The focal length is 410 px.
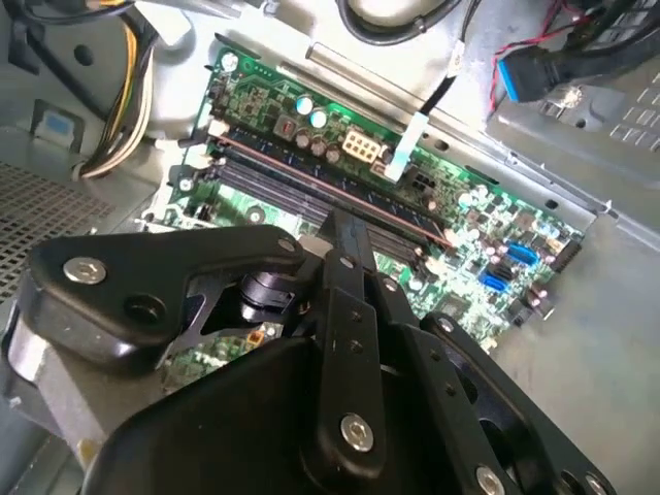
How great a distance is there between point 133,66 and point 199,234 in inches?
6.31

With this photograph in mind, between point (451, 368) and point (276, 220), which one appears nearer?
point (451, 368)

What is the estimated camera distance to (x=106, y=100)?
0.727ft

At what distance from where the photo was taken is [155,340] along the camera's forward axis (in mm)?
65

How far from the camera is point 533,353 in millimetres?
265

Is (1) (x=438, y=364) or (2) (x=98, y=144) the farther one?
(2) (x=98, y=144)

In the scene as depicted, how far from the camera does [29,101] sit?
22.1cm

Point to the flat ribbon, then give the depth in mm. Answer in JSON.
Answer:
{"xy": [413, 139], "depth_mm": 210}

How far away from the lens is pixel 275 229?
11.6 cm

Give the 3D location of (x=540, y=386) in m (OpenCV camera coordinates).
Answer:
(0.131, 0.086, 0.251)

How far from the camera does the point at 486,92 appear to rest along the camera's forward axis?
22.8 centimetres

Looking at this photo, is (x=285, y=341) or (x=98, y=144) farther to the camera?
(x=98, y=144)

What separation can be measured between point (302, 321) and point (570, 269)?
227mm

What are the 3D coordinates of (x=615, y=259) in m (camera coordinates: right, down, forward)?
(0.167, 0.007, 0.236)

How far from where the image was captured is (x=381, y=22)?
21.3 centimetres

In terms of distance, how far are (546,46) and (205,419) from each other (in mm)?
200

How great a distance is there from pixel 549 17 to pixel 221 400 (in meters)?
0.241

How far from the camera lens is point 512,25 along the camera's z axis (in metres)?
0.210
